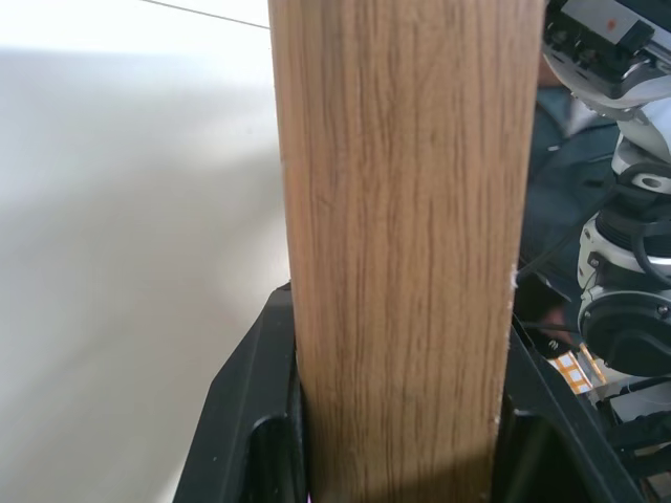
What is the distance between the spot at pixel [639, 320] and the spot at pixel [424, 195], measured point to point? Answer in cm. 26.9
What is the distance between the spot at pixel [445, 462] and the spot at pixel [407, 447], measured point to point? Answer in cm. 0.6
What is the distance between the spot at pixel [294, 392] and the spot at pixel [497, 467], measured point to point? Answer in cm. 3.3
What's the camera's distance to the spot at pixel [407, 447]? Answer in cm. 6.1
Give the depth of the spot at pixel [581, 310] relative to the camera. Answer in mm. 284
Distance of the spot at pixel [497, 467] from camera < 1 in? no
